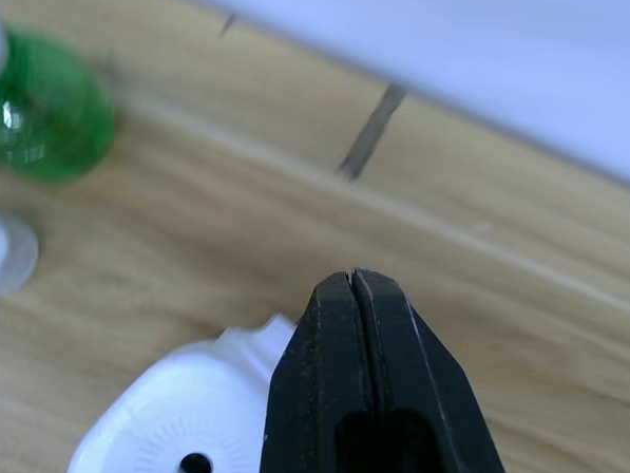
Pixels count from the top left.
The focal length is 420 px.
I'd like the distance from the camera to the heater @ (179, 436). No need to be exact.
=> 4 inches.
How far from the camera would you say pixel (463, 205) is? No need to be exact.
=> 7 inches.
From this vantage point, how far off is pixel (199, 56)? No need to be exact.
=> 7 inches.
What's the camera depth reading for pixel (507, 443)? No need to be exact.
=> 6 inches.
